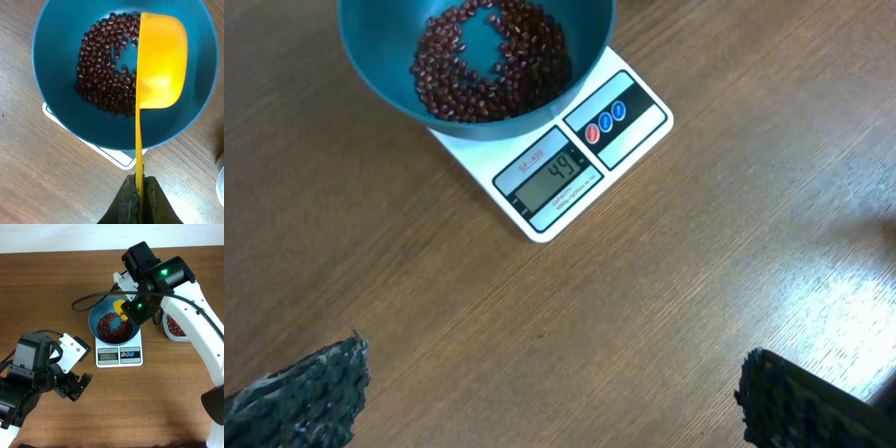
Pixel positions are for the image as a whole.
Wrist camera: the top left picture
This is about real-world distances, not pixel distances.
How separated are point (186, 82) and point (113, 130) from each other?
10.4cm

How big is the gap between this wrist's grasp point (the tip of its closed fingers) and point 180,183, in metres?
0.24

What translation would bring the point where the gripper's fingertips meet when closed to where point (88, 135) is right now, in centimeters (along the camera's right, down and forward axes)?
(-3.8, -1.1, 11.3)

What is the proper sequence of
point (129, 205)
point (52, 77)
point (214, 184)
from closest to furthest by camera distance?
point (129, 205)
point (52, 77)
point (214, 184)

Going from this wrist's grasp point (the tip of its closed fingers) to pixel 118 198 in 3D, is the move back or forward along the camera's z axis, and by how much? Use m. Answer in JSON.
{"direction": "back", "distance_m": 0.023}

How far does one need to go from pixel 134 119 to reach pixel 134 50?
0.08 metres

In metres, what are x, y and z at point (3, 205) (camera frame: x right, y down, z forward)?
(-0.176, 0.154, 0.362)

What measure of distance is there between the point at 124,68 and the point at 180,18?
0.08 m

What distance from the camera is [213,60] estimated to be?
18.0cm

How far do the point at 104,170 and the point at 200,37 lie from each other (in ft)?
0.76

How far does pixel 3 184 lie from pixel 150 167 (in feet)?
0.78

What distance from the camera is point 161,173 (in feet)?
0.99

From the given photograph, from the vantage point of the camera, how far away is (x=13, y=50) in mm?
308

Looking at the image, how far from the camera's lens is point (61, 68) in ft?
0.76

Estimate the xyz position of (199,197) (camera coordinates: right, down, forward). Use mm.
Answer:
(138, 134, 298)

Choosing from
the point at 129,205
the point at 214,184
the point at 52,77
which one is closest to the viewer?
the point at 129,205

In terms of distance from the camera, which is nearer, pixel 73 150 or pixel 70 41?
pixel 70 41

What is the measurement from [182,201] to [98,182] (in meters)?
0.14

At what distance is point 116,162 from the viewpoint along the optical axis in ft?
0.97

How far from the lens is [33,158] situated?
1.101 ft

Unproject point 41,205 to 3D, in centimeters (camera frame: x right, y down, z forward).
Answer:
(-11.3, 15.2, 35.0)

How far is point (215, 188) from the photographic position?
291 millimetres

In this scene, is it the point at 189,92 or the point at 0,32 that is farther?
the point at 0,32

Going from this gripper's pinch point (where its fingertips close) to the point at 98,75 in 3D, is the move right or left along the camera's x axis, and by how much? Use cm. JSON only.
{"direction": "left", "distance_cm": 3.0}

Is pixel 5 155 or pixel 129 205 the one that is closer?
pixel 129 205

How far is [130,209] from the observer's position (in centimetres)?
6.3

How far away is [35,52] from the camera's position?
0.647 ft
